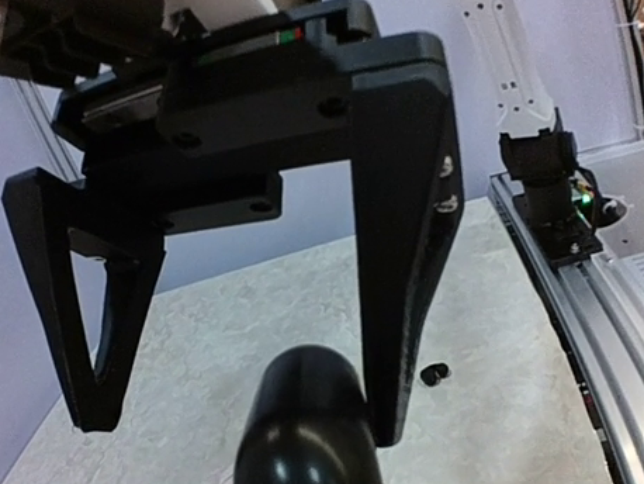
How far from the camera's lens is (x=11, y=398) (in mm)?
590

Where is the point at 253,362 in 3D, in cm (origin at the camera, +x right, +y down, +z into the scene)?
(-8.2, 14.4, 55.9)

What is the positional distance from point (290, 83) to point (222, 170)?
0.184 feet

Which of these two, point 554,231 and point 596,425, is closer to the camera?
point 596,425

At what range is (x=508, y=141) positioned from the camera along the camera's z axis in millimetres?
503

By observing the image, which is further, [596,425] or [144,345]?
[144,345]

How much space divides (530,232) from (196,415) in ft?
1.52

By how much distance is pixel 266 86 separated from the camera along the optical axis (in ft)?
0.33

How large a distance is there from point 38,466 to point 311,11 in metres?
0.65

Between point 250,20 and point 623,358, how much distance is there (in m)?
0.39

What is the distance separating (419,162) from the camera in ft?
0.29

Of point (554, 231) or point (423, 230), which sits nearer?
point (423, 230)

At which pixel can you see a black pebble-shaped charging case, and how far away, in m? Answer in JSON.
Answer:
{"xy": [305, 476], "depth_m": 0.064}

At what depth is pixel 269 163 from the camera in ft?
0.48

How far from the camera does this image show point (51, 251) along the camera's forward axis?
0.389 feet

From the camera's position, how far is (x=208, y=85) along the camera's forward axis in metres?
0.11

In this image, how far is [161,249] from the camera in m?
0.17

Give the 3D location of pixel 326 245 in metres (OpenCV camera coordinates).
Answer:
(0.008, 0.006, 0.779)

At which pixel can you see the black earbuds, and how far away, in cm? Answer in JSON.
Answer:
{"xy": [430, 372], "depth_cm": 42.6}
